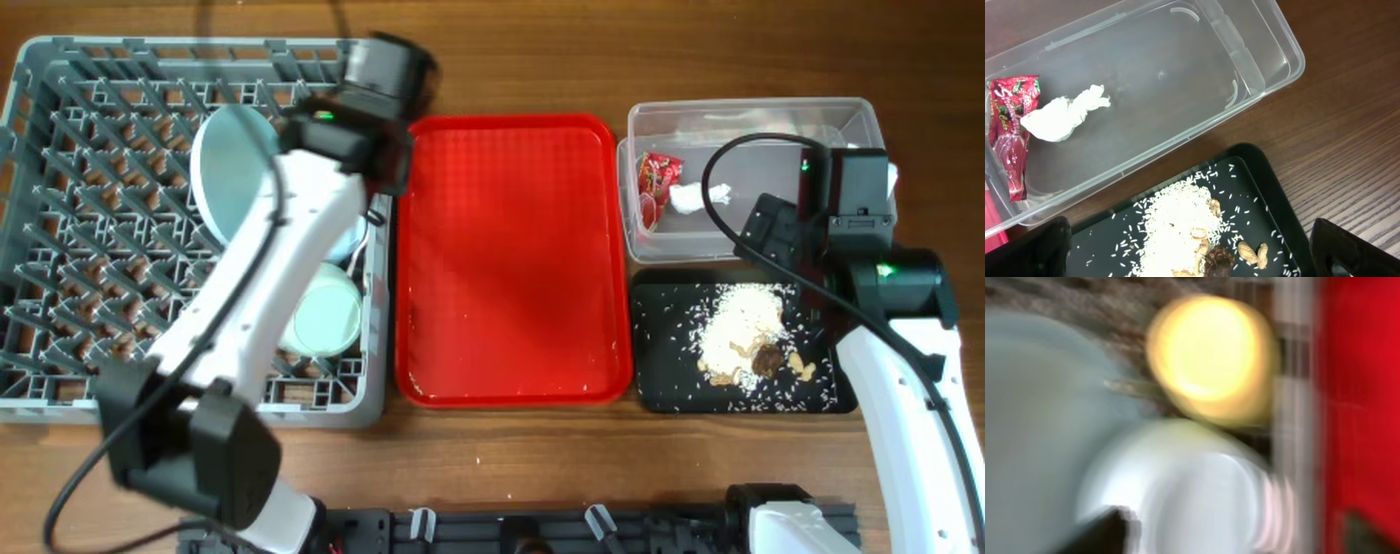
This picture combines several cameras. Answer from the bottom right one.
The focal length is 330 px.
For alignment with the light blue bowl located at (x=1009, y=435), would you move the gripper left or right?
Left.
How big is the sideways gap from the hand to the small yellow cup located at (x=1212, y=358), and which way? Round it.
Left 1 centimeter.
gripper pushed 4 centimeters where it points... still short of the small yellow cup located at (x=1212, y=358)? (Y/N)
Y.
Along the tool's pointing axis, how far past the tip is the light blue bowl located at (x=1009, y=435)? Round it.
14 centimeters.
